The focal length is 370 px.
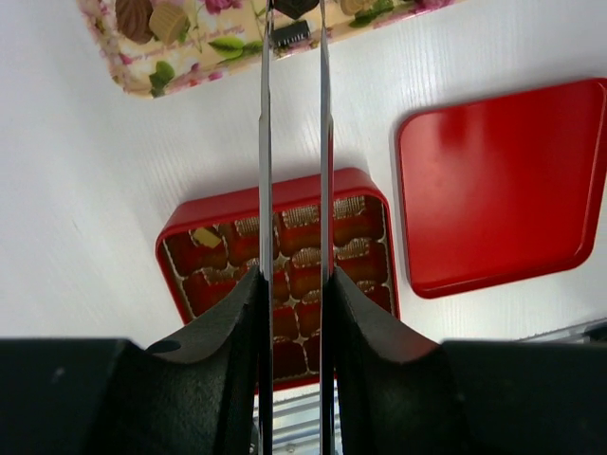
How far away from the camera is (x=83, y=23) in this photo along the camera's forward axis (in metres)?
0.266

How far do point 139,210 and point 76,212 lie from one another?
0.182ft

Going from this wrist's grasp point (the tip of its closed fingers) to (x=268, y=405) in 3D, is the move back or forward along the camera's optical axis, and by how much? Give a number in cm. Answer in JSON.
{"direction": "back", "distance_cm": 2.8}

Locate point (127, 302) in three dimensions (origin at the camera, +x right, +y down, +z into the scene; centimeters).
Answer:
(-17.6, 7.3, 36.9)

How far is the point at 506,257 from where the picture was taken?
376mm

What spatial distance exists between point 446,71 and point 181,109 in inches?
8.44

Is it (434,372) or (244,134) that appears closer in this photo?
(434,372)

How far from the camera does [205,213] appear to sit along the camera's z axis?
290mm

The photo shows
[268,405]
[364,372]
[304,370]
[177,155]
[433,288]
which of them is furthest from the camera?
[433,288]

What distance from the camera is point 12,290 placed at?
13.94 inches

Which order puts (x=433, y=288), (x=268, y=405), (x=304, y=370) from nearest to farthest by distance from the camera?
(x=268, y=405)
(x=304, y=370)
(x=433, y=288)

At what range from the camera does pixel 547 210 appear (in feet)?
1.169

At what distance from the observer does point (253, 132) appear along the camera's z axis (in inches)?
12.10

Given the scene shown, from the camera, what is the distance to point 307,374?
35.5 centimetres

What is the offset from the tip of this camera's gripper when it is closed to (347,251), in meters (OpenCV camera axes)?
(0.041, 0.001, 0.179)

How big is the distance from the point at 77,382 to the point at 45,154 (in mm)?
341

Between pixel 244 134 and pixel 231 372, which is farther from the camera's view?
pixel 244 134

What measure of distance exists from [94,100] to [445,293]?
36.3 cm

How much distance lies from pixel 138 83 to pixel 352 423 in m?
0.287

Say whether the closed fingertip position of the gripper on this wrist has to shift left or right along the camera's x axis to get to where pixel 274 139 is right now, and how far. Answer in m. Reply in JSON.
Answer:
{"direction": "left", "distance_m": 0.022}

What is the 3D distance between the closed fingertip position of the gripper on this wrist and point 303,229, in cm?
15.7

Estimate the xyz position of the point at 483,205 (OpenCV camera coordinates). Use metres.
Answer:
(0.168, -0.023, 0.349)

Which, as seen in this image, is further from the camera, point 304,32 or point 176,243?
point 176,243

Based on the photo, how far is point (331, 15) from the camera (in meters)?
0.272

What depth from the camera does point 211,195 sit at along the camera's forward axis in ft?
1.075

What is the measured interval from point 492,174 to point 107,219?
1.146 feet

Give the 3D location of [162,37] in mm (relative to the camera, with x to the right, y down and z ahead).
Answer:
(-99, -135, 259)
